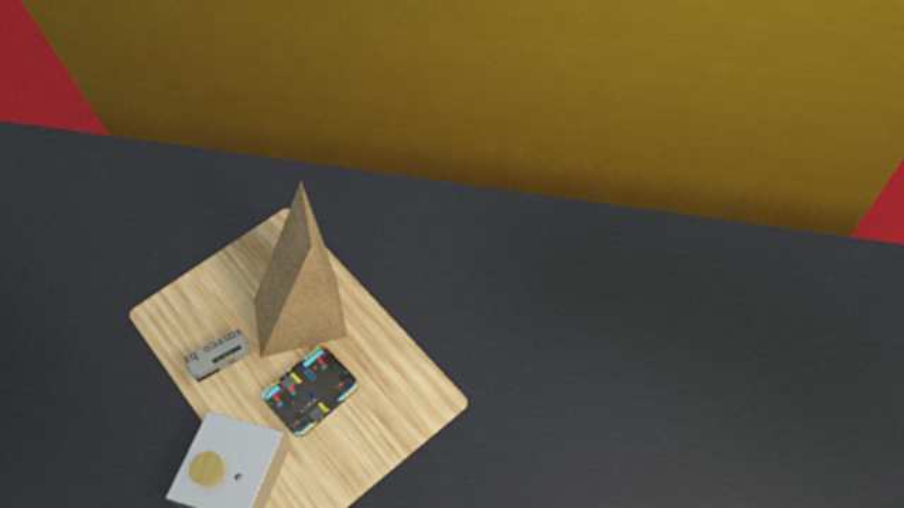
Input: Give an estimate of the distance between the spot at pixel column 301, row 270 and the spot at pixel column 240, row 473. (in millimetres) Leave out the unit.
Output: 210
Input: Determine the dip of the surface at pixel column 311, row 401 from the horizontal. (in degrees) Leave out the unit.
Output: 0
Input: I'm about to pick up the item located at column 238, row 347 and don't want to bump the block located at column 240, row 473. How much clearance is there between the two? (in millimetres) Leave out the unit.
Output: 56
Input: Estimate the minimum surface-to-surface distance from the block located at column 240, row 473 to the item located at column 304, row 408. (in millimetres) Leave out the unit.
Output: 9
